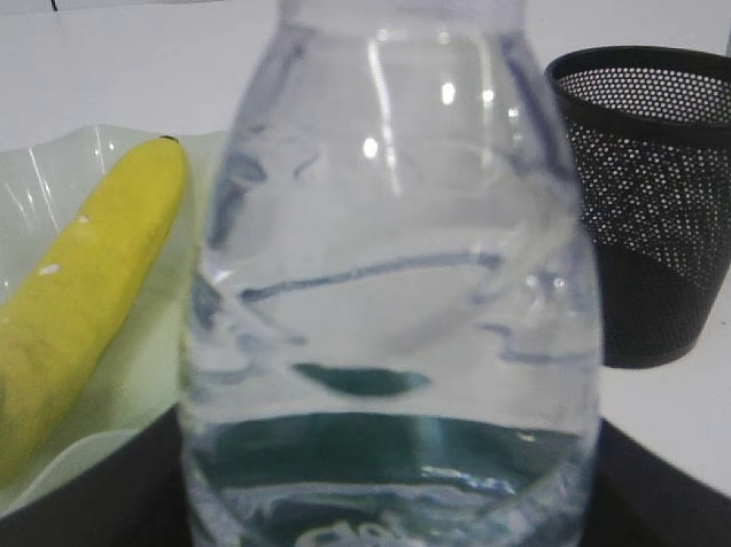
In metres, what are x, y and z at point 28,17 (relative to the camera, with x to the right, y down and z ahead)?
(-0.431, -0.327, 0.717)

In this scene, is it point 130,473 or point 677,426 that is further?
point 677,426

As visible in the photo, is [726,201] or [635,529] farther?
[726,201]

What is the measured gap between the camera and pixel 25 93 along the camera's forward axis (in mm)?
495

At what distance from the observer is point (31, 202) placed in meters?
0.279

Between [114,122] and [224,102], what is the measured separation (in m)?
0.088

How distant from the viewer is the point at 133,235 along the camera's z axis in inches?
9.47

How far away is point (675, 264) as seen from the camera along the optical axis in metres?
0.201

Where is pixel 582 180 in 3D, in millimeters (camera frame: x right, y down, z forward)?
(75, -32, 195)

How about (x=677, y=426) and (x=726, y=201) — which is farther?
(x=677, y=426)

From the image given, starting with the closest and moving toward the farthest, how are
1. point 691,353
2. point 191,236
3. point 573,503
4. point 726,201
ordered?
point 573,503, point 726,201, point 691,353, point 191,236

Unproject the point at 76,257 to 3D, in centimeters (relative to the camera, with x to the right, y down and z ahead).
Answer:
(-11.3, -0.6, 22.3)

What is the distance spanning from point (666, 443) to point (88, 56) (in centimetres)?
61.2

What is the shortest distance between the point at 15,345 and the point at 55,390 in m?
0.020

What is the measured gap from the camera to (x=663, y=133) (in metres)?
0.171

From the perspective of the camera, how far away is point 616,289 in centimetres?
21.1

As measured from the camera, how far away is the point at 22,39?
24.99 inches

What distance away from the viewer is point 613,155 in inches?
7.19

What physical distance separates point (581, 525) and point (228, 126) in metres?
0.398

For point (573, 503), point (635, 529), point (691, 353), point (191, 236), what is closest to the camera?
point (635, 529)

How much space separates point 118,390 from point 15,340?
0.045 metres

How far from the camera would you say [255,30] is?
25.80 inches

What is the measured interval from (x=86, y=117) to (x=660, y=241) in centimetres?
42.6
